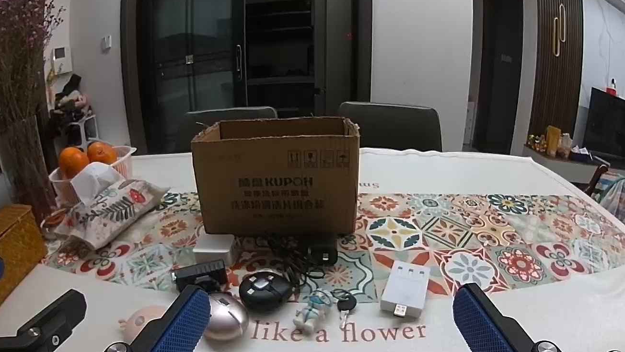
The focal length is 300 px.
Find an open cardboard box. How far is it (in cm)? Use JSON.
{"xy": [278, 178], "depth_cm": 39.3}
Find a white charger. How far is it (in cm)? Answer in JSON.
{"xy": [405, 287], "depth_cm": 31.7}
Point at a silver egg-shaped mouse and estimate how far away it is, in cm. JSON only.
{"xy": [226, 319], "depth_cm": 25.8}
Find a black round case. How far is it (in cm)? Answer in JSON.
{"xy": [265, 291], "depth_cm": 29.9}
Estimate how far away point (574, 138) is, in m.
2.281
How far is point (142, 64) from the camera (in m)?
1.494
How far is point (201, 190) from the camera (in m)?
0.395
